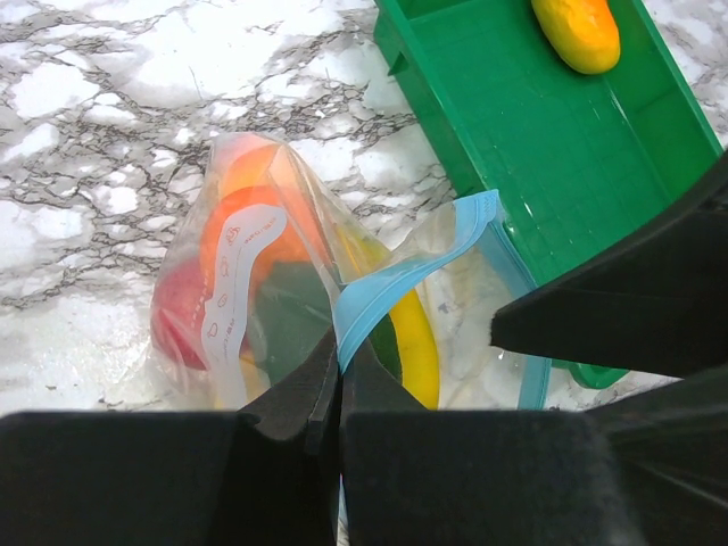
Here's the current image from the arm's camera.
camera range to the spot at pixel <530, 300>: 0.163 meters
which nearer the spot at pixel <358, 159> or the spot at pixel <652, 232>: the spot at pixel <652, 232>
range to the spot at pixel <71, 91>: 0.334 meters
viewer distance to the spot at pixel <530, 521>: 0.029 meters
